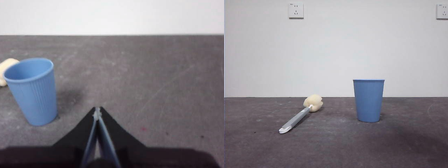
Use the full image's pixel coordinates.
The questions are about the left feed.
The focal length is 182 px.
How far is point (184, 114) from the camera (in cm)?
33.2
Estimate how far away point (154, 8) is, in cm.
68.2
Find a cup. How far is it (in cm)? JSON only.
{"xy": [33, 90], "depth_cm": 26.3}
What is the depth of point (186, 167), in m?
0.053
